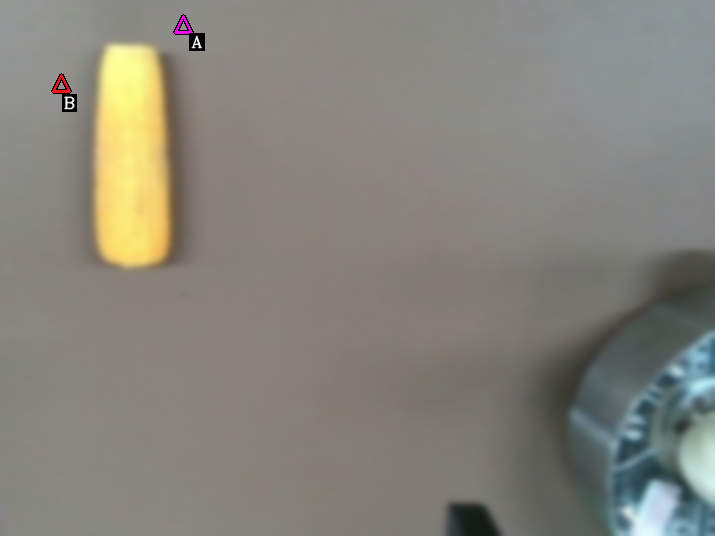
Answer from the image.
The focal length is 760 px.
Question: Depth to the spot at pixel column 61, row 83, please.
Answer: 526 millimetres

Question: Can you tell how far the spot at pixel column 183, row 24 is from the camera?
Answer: 528 millimetres

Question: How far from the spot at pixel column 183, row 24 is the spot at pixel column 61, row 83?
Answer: 98 millimetres

